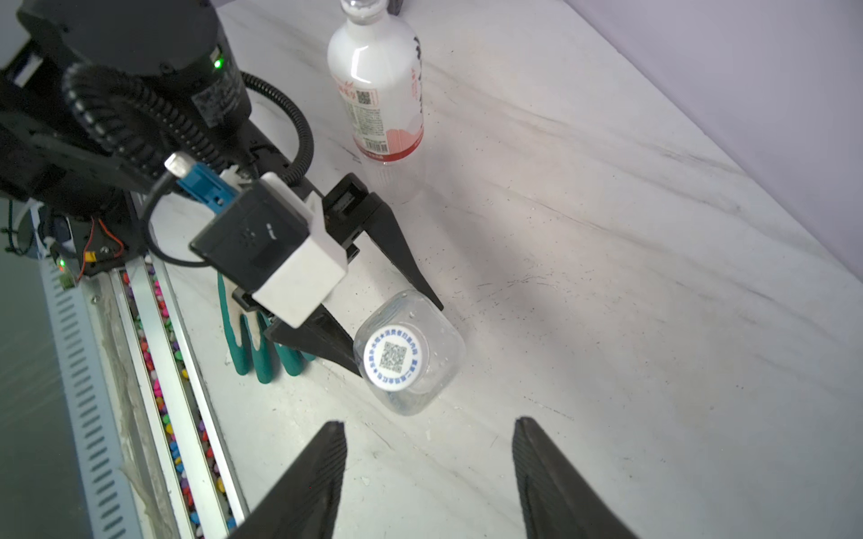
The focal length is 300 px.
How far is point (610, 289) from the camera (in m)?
0.36
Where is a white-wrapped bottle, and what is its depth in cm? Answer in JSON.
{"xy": [373, 53], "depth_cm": 21.8}
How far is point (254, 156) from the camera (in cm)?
19.4
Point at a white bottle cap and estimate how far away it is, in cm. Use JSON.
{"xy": [393, 362], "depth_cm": 14.7}
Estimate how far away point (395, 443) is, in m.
0.32
